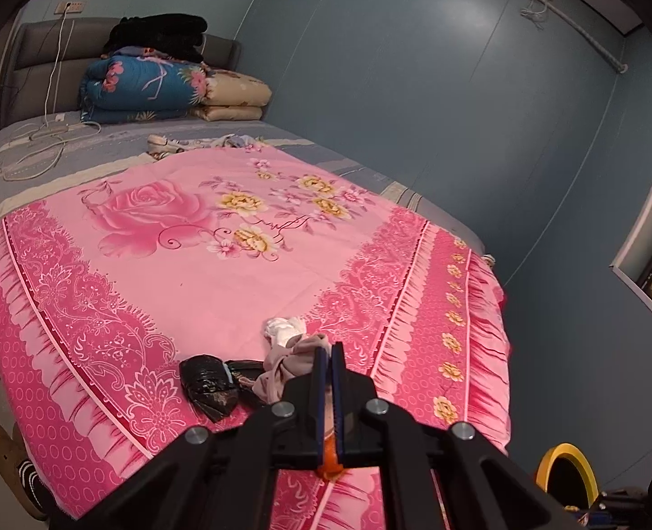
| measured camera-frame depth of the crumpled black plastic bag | 236 millimetres |
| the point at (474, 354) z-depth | 504 millimetres |
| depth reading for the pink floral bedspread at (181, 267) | 402 millimetres |
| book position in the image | Not in the image |
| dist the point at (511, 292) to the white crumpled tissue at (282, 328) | 1606 millimetres |
